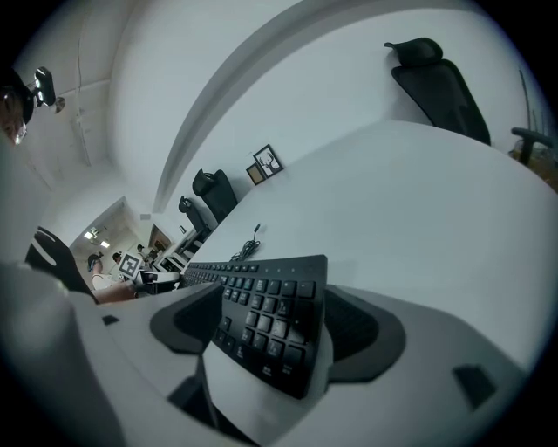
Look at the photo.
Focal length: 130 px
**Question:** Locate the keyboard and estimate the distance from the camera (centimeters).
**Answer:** 270,314, 11.5 cm

